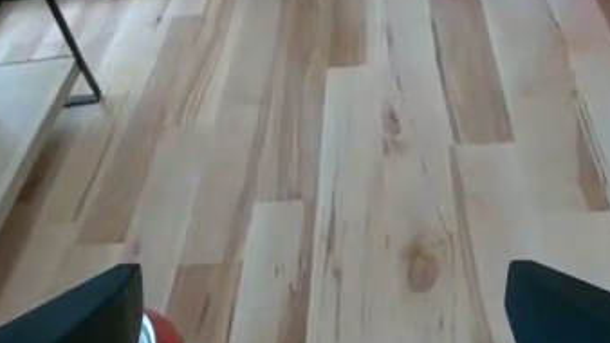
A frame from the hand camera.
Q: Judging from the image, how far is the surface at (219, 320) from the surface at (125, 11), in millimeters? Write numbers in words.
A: four hundred twenty-one millimetres
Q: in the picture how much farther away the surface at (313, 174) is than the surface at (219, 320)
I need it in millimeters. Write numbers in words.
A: seventy-two millimetres
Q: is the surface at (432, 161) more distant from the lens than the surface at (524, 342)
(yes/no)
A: yes
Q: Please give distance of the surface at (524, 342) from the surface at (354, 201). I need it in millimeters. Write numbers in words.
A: two hundred eighty-nine millimetres
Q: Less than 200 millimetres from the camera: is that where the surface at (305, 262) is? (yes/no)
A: no
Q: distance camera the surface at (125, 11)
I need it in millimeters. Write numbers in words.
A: six hundred thirty-seven millimetres
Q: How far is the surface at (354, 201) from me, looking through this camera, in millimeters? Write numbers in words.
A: three hundred ninety-one millimetres
